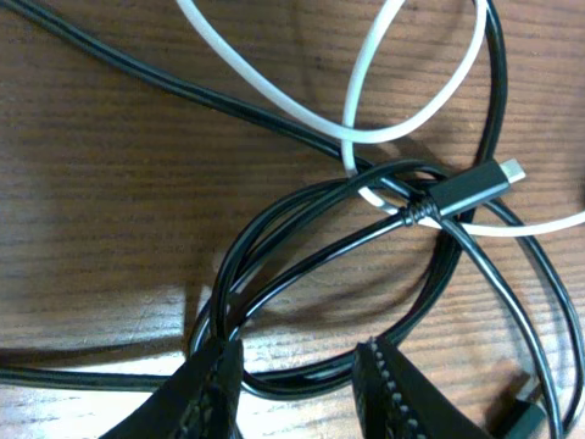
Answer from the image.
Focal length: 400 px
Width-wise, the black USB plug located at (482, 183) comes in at 0.5 inches.
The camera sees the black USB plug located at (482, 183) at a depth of 4.9 inches.
